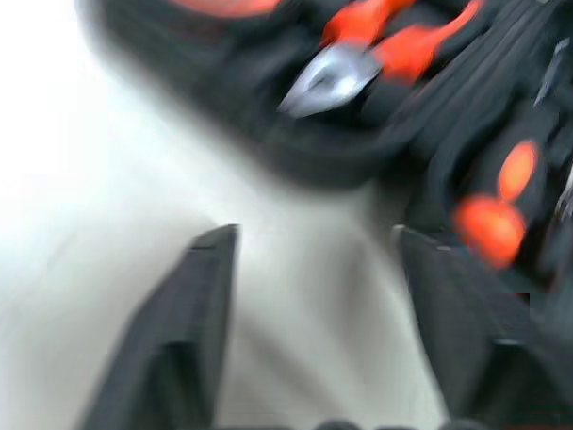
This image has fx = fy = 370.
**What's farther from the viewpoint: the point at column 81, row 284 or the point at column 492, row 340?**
the point at column 81, row 284

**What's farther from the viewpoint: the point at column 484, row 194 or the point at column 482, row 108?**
the point at column 482, row 108

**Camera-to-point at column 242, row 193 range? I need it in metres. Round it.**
approx. 0.12m

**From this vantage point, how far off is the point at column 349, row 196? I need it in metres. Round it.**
approx. 0.13m

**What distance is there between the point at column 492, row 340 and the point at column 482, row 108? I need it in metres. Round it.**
approx. 0.10m

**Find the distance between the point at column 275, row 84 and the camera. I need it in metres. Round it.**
approx. 0.12m

